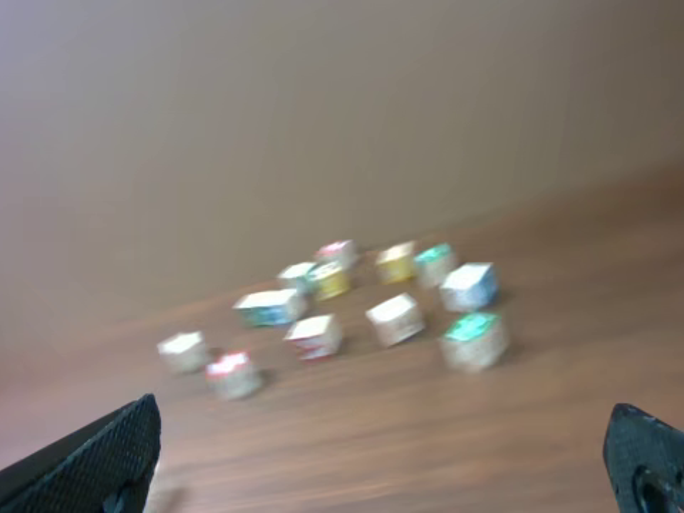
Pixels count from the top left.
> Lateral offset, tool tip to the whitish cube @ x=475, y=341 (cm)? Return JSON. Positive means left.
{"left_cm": -7.0}
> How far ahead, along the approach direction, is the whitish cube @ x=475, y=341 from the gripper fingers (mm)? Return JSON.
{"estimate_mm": 227}
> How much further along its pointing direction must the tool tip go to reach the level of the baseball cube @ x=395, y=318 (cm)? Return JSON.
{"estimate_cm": 29.1}
